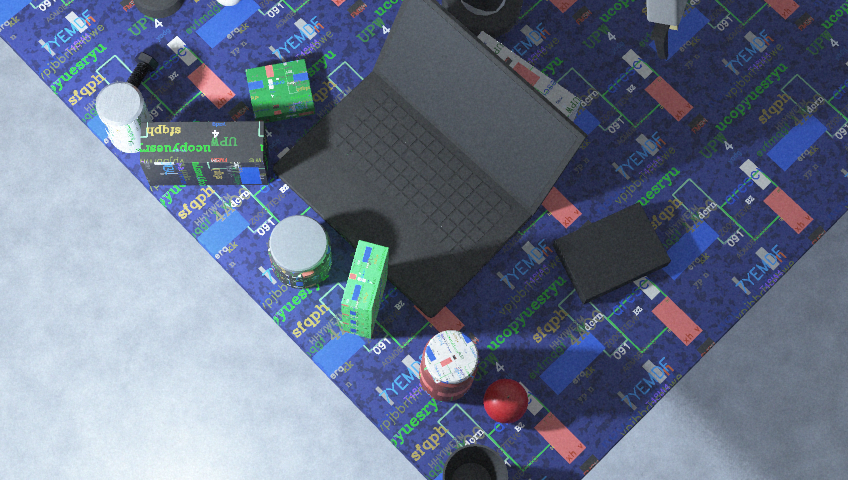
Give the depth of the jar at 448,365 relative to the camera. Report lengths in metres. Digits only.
1.92
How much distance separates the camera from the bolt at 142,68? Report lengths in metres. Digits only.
2.14
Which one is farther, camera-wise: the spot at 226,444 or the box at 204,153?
spot at 226,444
